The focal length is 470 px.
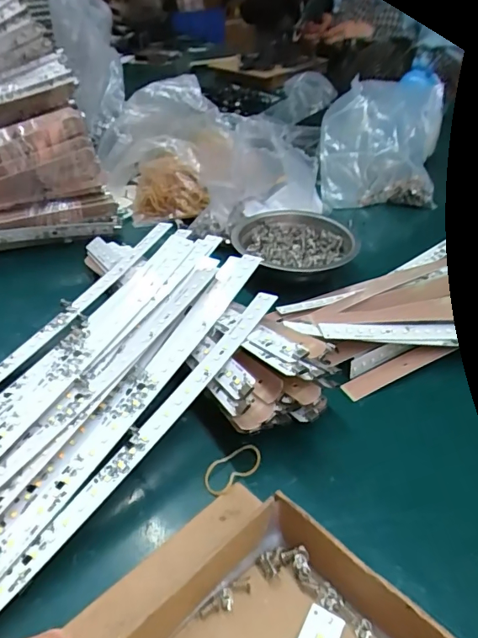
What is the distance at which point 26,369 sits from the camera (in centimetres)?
35.9

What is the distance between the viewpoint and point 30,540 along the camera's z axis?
248 millimetres

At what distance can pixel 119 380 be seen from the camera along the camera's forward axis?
32.0cm

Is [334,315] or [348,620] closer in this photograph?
[348,620]

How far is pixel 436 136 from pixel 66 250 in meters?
0.526

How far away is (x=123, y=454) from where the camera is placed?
0.911 ft

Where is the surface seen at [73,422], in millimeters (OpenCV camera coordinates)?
(-104, 65, 298)

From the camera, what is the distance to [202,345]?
0.333 m

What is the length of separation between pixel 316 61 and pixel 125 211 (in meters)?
0.942

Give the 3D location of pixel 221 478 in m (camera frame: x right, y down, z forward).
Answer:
(-0.011, 0.100, 0.298)

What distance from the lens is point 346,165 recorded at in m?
0.631

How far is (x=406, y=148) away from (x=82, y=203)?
1.373 feet

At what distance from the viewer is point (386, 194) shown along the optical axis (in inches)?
24.99

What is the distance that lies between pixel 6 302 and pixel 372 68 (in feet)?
2.300

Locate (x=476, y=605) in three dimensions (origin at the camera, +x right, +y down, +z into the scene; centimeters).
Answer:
(12.1, 14.6, 24.1)

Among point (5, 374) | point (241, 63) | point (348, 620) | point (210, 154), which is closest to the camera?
point (348, 620)

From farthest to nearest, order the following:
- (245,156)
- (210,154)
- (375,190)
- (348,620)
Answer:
(375,190) > (210,154) > (245,156) > (348,620)

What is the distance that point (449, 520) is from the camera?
0.918 ft

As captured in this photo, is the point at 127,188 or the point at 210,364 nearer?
the point at 210,364

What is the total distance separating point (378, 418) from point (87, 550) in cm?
20.9

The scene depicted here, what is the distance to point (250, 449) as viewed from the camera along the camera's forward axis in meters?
0.316

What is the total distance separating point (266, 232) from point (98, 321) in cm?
22.4

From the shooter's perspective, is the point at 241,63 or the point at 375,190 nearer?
the point at 375,190
